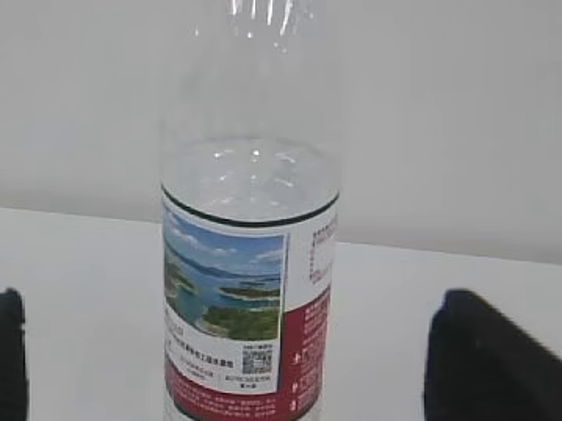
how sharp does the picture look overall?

it's a bit soft and grainy, so the small print is hard to read.

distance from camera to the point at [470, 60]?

roughly 430 millimeters

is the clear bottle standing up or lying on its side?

the bottle is standing upright.

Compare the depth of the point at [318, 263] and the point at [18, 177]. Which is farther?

the point at [18, 177]

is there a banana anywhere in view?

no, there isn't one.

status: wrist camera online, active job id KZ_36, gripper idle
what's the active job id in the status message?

the active job id is KZ_36.

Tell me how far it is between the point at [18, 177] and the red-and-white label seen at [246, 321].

roughly 291 millimeters

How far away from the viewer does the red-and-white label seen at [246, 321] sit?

roughly 262 millimeters

